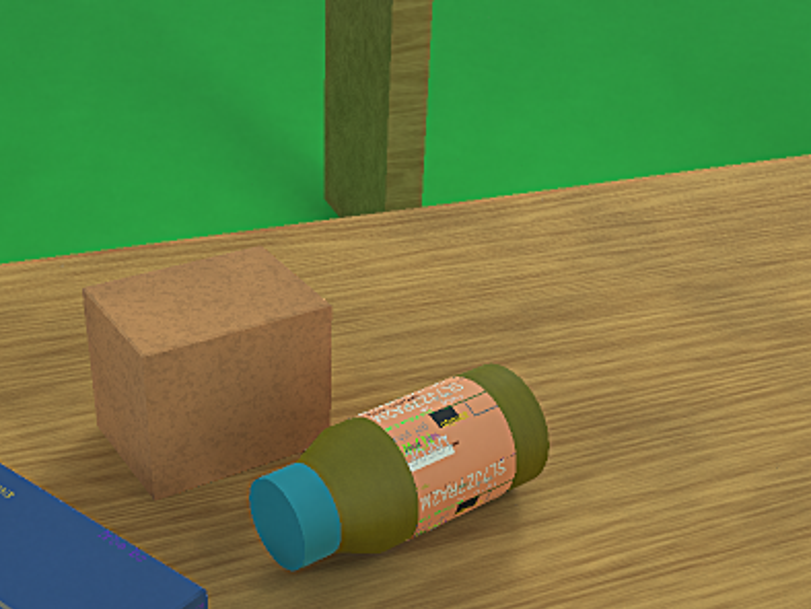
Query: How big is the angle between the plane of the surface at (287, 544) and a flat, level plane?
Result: 90 degrees
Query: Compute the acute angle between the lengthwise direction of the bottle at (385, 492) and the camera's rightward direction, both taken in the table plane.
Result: 38 degrees
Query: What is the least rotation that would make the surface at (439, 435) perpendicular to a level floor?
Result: 58 degrees
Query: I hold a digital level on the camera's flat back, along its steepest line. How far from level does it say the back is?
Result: 61 degrees
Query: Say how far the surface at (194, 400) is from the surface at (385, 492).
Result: 7.5 centimetres
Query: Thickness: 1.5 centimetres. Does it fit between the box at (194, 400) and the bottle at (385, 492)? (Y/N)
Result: Y
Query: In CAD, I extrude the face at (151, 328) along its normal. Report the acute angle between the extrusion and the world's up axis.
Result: 0 degrees
